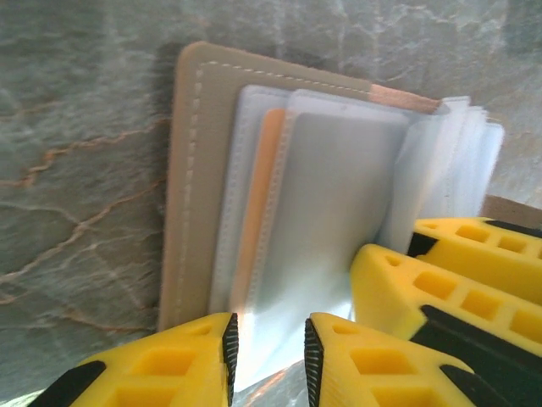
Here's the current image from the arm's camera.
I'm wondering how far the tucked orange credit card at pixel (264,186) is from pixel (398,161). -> 0.057 meters.
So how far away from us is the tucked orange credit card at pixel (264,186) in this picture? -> 0.085 meters.
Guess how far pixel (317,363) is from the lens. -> 0.079 meters.
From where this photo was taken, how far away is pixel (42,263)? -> 0.069 meters.
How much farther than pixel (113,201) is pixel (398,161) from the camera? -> 0.044 meters.
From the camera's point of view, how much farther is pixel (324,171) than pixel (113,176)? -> 0.025 meters.
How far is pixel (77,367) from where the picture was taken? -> 0.062 meters.
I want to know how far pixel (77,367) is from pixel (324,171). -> 0.074 meters.
